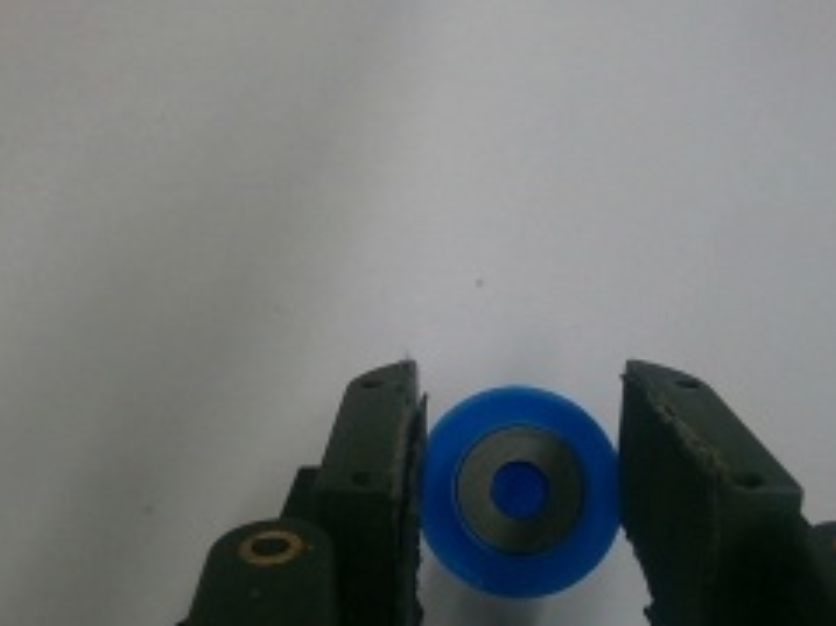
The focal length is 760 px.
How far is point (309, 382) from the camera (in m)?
0.14
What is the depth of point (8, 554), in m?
0.12
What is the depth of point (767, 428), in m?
0.14
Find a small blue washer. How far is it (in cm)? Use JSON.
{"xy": [519, 564], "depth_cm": 8.7}
